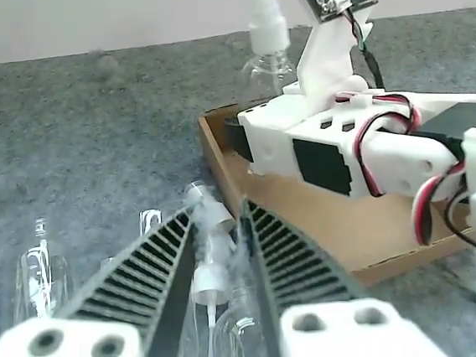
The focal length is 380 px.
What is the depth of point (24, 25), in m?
0.396
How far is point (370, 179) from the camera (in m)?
0.160
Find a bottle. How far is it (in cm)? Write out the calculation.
Position in the image: (44, 281)
Edge pixels: (17, 271), (70, 274)
Size in pixels = √((70 - 17)² + (274 - 271)²) = 53 px
True size ≈ 3.6 cm
Depth = focal length · true size / size in pixels = 380 · 3.6 / 53 = 25.8 cm
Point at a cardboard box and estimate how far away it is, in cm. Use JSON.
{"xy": [367, 233], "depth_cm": 26.5}
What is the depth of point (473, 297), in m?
0.235
